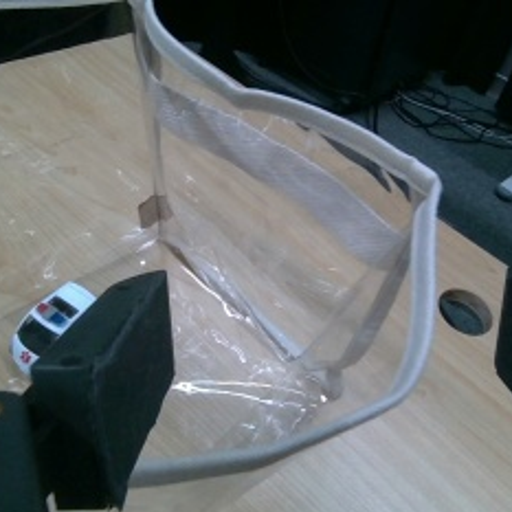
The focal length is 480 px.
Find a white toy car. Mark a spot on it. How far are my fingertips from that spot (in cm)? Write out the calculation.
Where the fingertips would meet: at (331, 291), depth: about 11.2 cm
White toy car: at (56, 313), depth: about 29.7 cm
Ahead = object depth - fingertip depth = 29.7 - 11.2 = 18.5 cm
Right of the fingertips: about -15.7 cm
Down from the fingertips: about 2.5 cm
Total distance = sqrt(ahead^2 + right^2 + down^2) = sqrt(18.5^2 + (-15.7)^2 + 2.5^2) = 24.4 cm
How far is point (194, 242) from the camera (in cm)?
40.3
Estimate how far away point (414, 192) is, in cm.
19.0
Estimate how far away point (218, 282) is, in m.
0.383
